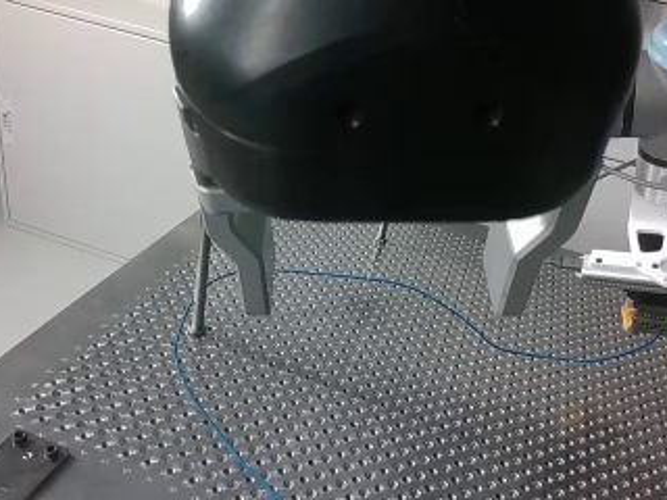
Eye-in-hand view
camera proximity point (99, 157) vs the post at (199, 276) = post at (199, 276)
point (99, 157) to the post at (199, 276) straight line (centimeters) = 130.2
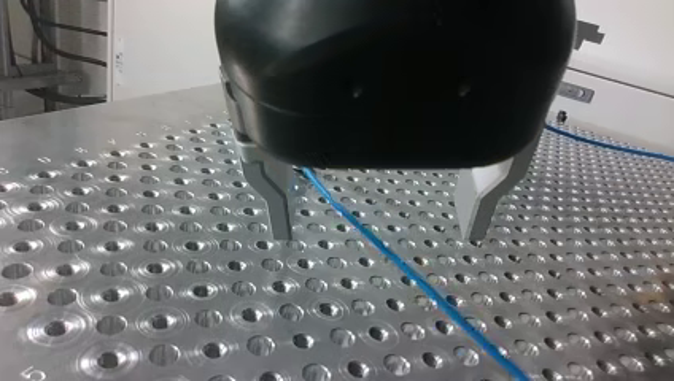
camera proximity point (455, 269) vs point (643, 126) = point (455, 269)
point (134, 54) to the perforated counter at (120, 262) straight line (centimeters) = 152.5
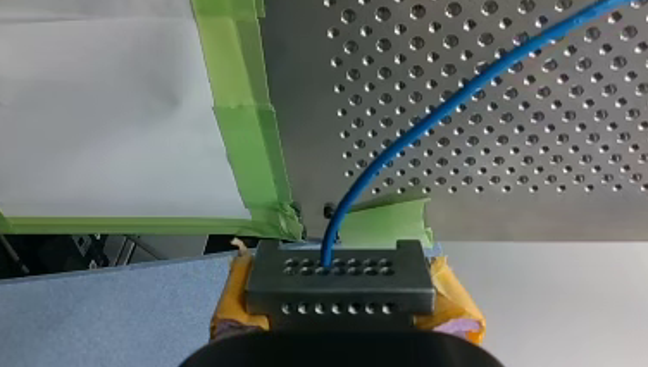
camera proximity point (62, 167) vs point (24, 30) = point (24, 30)
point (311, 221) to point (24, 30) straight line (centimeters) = 25.1
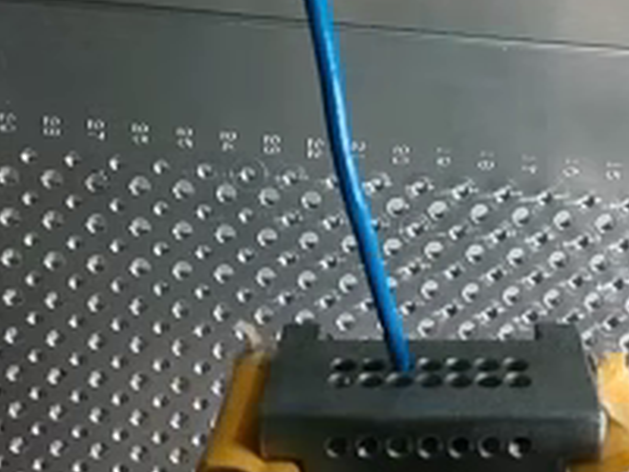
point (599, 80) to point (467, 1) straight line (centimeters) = 7.0
